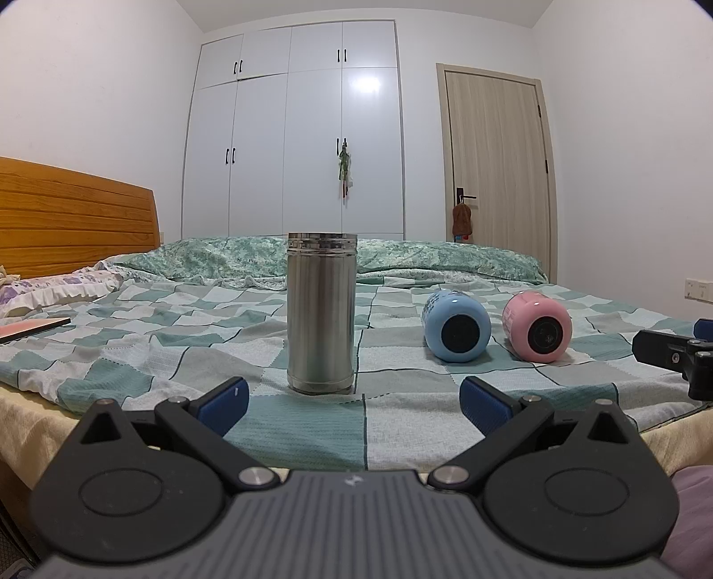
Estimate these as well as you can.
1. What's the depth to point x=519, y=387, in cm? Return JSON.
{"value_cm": 28.4}
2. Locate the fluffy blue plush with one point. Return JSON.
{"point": null}
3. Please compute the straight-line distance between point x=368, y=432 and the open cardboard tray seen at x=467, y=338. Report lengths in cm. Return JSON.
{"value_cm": null}
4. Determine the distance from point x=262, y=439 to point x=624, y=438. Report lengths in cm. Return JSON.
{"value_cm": 19.7}
